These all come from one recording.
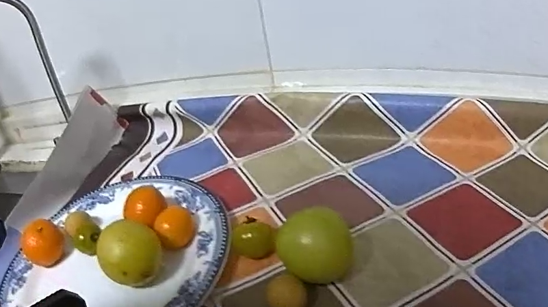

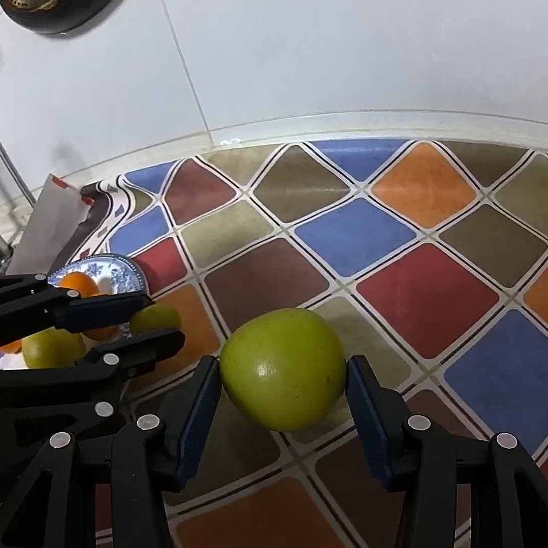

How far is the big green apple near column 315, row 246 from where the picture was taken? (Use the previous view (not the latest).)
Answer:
259 mm
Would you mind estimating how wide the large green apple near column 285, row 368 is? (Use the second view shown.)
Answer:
47 mm
